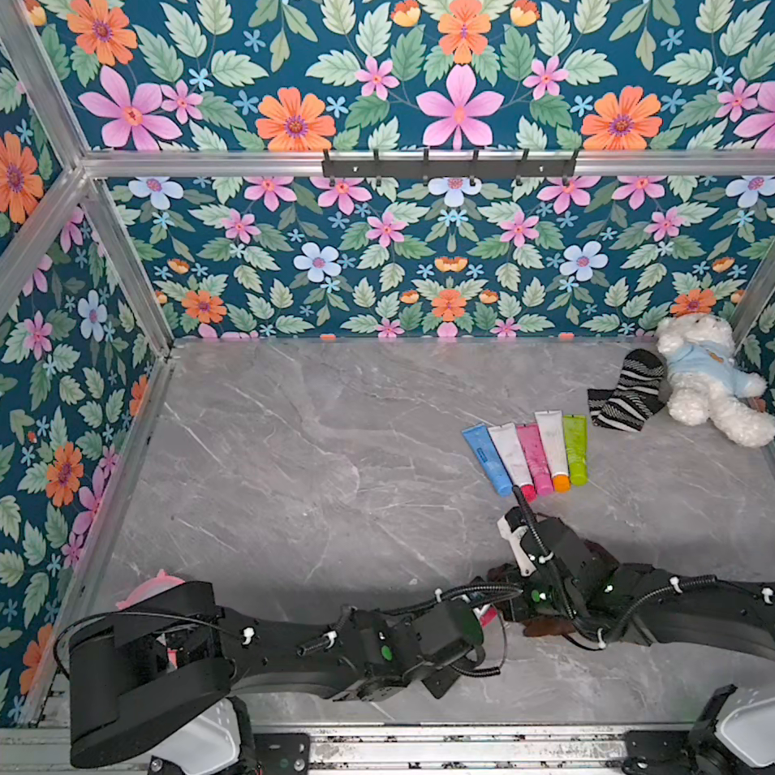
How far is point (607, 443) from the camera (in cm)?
106.5
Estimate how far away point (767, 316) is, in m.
1.150
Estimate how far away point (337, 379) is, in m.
1.163
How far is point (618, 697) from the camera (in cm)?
80.6
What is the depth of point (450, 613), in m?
0.647
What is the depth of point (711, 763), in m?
0.650
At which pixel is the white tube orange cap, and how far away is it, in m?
(551, 424), 1.082 m
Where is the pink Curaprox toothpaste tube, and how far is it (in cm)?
(531, 436), 106.4 cm
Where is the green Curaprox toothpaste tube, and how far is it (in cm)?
(576, 426), 108.0 cm
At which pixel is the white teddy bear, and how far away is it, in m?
(708, 386), 1.044 m
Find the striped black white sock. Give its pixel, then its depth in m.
(643, 387), 1.121 m
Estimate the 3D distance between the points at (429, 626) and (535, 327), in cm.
74.8
